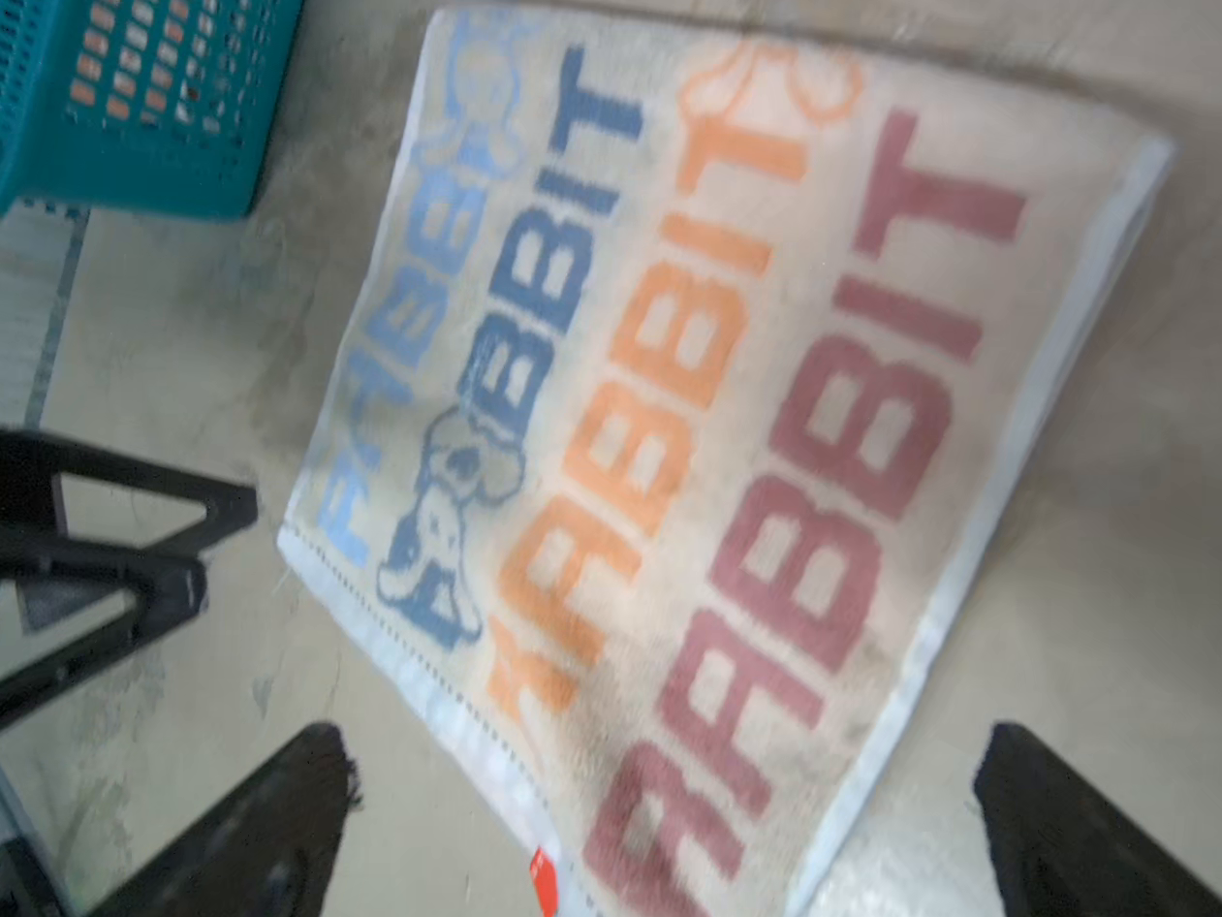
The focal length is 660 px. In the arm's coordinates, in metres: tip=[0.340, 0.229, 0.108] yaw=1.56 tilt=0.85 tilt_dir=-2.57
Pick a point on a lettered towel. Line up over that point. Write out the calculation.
Lettered towel: at (742, 269)
Where the gripper would land: (847, 668)
Offset right in the picture ≈ -0.024 m
Offset up in the picture ≈ 0.108 m
Picture right, in the arm's axes = (cos(yaw), sin(yaw)) = (cos(1.56), sin(1.56)) = (0.011, 1.000)
Picture up, in the arm's axes = (-sin(yaw), cos(yaw)) = (-1.000, 0.011)
Move = offset right × picture right + offset up × picture up = -0.024 × (0.011, 1.000) + 0.108 × (-1.000, 0.011) = (-0.108, -0.023) m
Goal = tip + move = (0.340, 0.229) + (-0.108, -0.023) = (0.232, 0.206) m
Distance to move = √((-0.108)² + (-0.023)²) = 0.110 m
Already lined up (within 0.02 m)? 0.110 ≥ 0.02, so no
